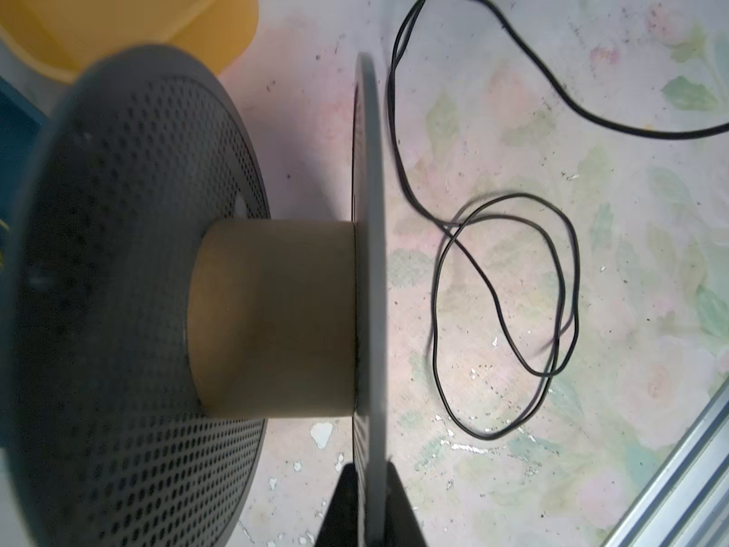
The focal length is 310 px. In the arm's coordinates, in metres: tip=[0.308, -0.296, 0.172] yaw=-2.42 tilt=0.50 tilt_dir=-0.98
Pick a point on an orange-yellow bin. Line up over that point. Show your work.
Orange-yellow bin: at (60, 35)
Spot straight below the gripper: (349, 370)
Error right in the picture ≈ -0.220 m
Error up in the picture ≈ 0.245 m
Picture right, in the arm's axes = (cos(yaw), sin(yaw)) = (cos(-2.42), sin(-2.42)) = (-0.751, -0.661)
Picture up, in the arm's axes = (-sin(yaw), cos(yaw)) = (0.661, -0.751)
Move = error right · picture right + error up · picture up = -0.220 · (-0.751, -0.661) + 0.245 · (0.661, -0.751) = (0.327, -0.039) m
Goal = tip + move = (0.308, -0.296) + (0.327, -0.039) = (0.635, -0.335) m
Distance to move = √(0.327² + (-0.039)²) = 0.329 m
Already lined up (within 0.02 m)? 0.329 ≥ 0.02, so no
